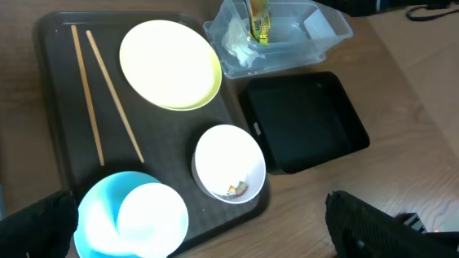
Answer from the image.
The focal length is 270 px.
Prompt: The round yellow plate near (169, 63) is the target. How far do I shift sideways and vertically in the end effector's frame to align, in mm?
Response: The sideways and vertical offset from the gripper's axis to the round yellow plate near (169, 63) is 55 millimeters left and 59 millimeters down.

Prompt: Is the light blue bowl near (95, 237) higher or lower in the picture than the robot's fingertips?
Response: In the picture, the light blue bowl near (95, 237) appears lower than the robot's fingertips.

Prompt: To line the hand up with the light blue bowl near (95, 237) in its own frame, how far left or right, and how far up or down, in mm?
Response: Aligning the claw with the light blue bowl near (95, 237) in the gripper's own frame takes 129 millimeters left and 210 millimeters down.

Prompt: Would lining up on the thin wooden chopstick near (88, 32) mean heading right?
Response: No.

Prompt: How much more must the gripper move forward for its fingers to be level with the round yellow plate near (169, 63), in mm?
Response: Around 398 millimeters forward.

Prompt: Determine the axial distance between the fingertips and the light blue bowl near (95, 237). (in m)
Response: The light blue bowl near (95, 237) is 0.153 meters ahead.

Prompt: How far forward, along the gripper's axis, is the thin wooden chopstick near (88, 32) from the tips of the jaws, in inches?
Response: Looks like 15.0 inches.

